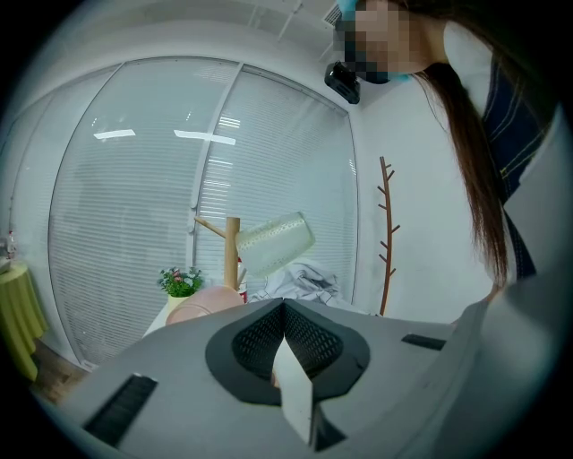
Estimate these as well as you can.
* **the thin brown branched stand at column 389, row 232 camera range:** 32 inches.
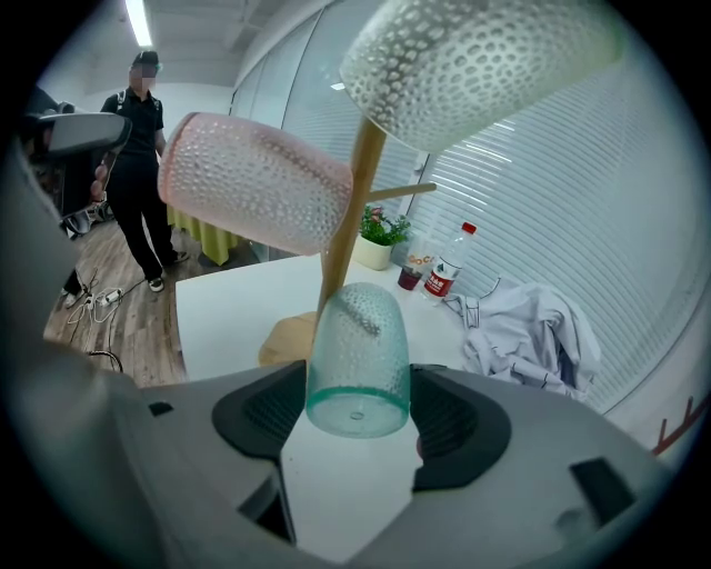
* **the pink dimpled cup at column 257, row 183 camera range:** 3 inches.
